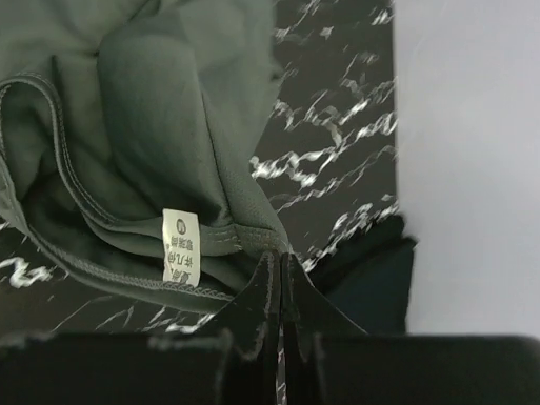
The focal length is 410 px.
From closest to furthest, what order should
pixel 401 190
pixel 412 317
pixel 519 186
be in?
pixel 519 186 < pixel 401 190 < pixel 412 317

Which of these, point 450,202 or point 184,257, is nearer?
point 184,257

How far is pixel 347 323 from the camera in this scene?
0.277ft

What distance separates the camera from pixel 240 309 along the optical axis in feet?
0.30

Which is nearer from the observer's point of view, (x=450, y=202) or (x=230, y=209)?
(x=230, y=209)

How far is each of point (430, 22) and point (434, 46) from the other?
28 millimetres

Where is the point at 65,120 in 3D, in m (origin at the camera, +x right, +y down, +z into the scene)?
(-0.122, -0.049, 0.249)

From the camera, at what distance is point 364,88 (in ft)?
1.65

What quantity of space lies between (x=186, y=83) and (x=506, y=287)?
0.51m

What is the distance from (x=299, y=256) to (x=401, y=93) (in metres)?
0.26

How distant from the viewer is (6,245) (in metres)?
0.28

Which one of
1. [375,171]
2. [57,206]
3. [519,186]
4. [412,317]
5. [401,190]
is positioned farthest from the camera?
[412,317]

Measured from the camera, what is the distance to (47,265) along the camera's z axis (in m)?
0.30

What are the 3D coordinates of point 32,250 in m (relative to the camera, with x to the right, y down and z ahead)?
(-0.163, 0.033, 0.287)

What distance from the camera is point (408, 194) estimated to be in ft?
1.95

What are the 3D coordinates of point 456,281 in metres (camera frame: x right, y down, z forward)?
(0.271, 0.115, 0.587)

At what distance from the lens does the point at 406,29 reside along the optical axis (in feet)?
1.67

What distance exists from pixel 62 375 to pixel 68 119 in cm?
25.0

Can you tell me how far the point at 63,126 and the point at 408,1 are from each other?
1.407 ft

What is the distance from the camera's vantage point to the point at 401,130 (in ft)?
1.86

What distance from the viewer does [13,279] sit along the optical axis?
28.3 cm

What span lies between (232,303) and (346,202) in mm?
442

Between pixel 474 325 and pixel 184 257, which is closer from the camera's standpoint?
pixel 184 257
